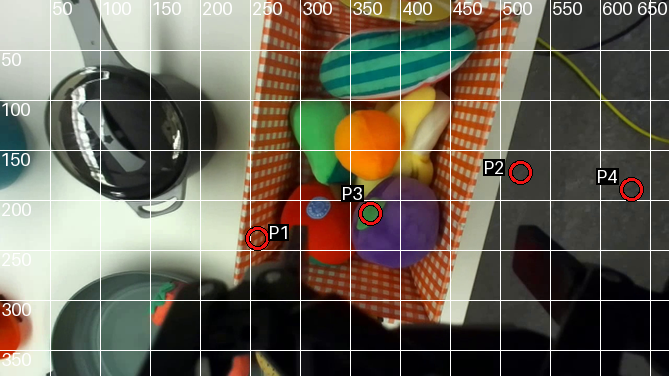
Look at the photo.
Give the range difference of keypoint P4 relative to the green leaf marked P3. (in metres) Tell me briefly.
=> Roughly 0.846 m.
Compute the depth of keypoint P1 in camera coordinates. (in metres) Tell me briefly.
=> Somewhere near 0.350 m.
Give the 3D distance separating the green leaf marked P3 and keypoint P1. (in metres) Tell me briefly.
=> I'd say 0.116 m.
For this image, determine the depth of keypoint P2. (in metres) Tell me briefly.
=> Looks like 1.157 m.
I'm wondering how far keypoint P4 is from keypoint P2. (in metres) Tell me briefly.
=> Straight line: 0.324 m.
